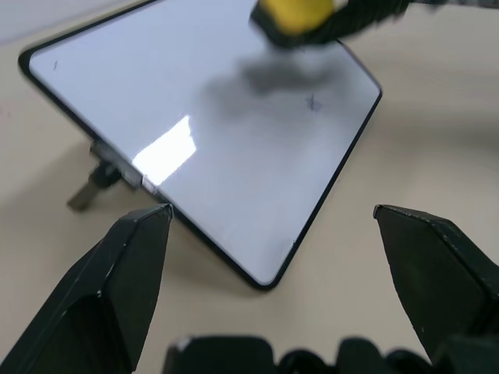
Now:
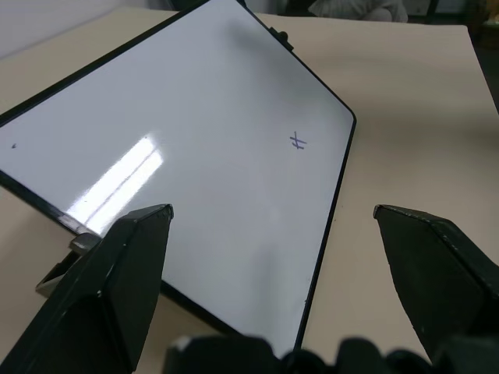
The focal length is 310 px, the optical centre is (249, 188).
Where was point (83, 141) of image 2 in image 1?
[113, 70]
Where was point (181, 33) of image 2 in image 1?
out of view
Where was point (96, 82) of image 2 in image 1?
[130, 23]
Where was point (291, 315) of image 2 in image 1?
[278, 252]
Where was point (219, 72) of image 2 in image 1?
[245, 31]
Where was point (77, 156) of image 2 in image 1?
[106, 81]
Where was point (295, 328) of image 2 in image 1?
[280, 264]
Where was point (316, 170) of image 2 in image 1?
[329, 134]
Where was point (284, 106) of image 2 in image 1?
[306, 71]
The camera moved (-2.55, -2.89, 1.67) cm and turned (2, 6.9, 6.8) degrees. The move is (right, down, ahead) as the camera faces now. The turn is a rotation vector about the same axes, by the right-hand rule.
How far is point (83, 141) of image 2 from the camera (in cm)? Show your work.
Match in image 1: (113, 70)
Lens distortion: small
Corrected for the turn = (113, 70) rotated by (-2, -6.9, -6.8) degrees = (54, 95)
Shift in y = 95 - 141 = -46 px
Pixels from centre = 95 - 188 = -93 px
Depth = (focal length × move down - pixels from centre × move ahead) / shift = (310 × (-2.89) - (-93) × 1.67) / (-46) = (-895.9 - (-155.31)) / (-46) = -740.59 / (-46) = 16.1 cm
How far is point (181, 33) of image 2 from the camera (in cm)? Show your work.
Match in image 1: out of view, so can't triangulate
Depth by eye ≈ 23.0 cm
